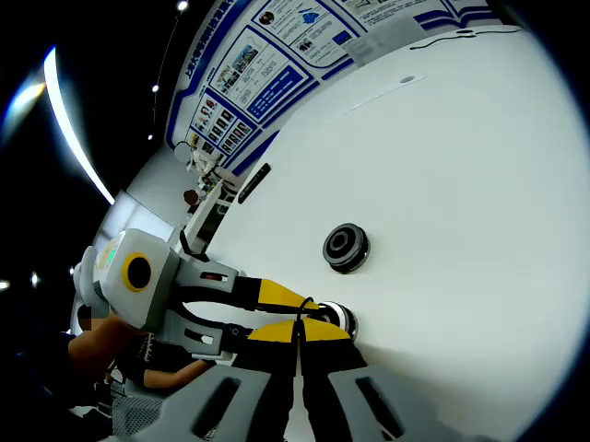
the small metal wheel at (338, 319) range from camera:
12.6 cm.
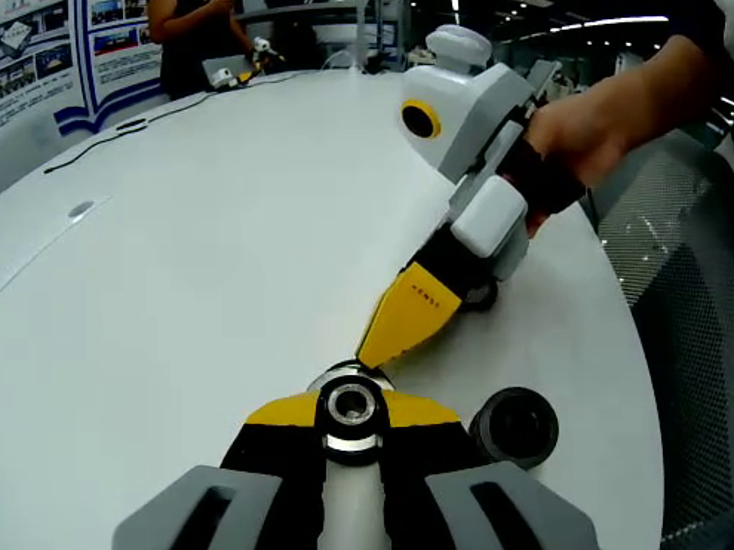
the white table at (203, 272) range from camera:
20.7 cm.
